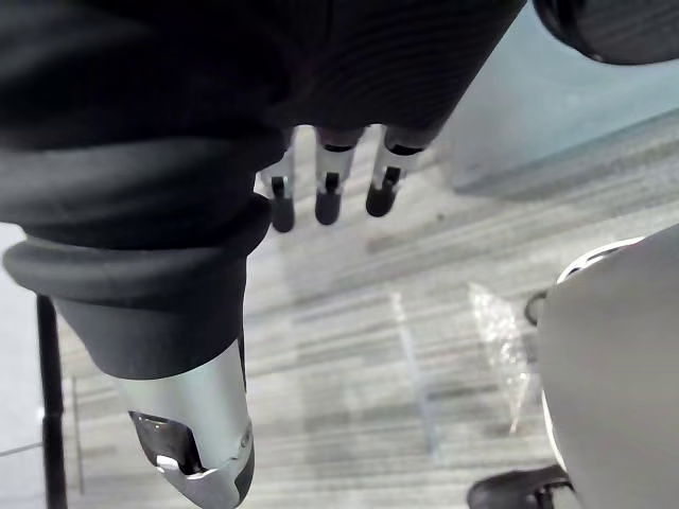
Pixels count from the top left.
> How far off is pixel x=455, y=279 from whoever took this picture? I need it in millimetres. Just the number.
561
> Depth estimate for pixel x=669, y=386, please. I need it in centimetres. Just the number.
12.3
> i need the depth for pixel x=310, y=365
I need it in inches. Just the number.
25.6
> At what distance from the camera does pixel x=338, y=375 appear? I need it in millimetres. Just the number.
625
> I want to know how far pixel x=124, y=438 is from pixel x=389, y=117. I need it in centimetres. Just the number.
104.6
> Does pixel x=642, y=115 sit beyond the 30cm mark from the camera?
Yes.
